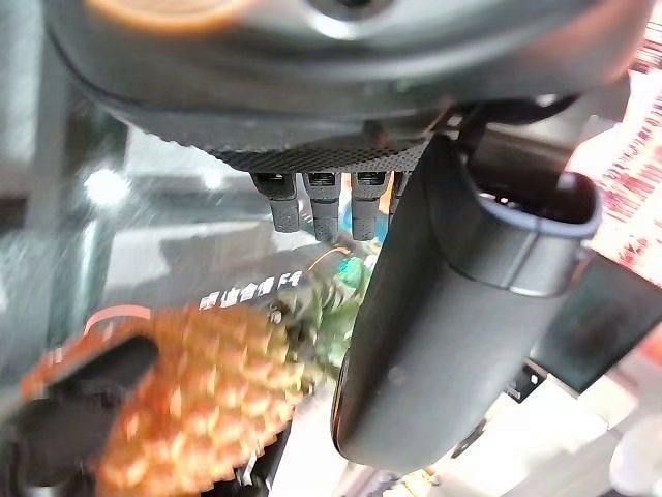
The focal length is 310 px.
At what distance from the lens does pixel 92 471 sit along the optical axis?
11.8 centimetres

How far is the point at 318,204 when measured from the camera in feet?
0.566

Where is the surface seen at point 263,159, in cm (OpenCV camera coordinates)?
(-2.2, -2.7, 8.5)

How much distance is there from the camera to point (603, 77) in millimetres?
45

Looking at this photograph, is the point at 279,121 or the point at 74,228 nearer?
the point at 279,121

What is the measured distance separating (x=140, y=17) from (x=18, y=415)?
13.7 cm

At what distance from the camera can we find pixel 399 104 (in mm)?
49

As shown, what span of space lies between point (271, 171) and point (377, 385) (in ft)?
0.222

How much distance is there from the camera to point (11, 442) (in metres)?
0.101

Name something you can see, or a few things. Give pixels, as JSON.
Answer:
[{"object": "pineapple", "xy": [198, 393]}]

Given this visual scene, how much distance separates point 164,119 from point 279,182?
8.5cm

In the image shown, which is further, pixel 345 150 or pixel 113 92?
pixel 345 150

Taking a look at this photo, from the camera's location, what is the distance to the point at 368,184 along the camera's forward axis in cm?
14.4

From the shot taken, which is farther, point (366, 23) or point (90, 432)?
point (90, 432)

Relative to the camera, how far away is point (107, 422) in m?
0.122

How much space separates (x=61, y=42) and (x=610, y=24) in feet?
0.262

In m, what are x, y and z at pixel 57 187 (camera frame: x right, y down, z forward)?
(-0.221, -0.057, 0.241)

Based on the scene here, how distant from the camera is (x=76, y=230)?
26.9 cm
